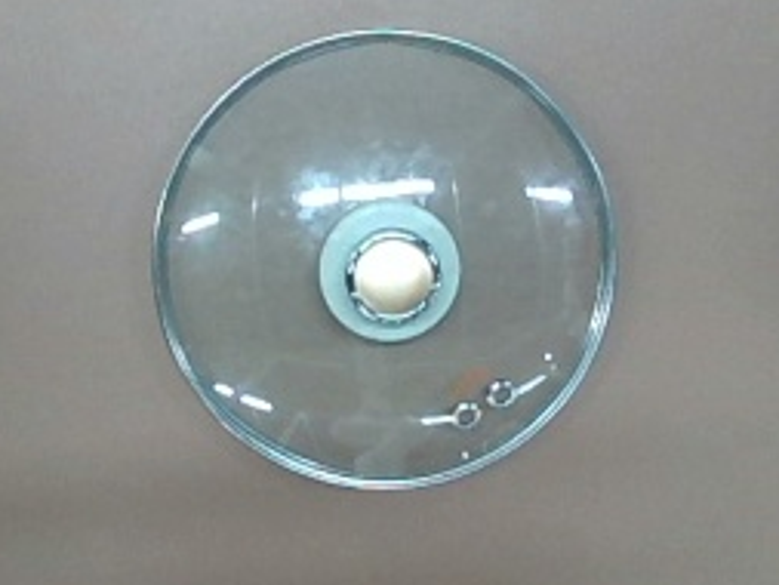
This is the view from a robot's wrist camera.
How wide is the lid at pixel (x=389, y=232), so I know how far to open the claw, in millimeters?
Approx. 239 mm

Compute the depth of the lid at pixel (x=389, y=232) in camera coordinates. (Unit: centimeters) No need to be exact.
Approx. 61 cm

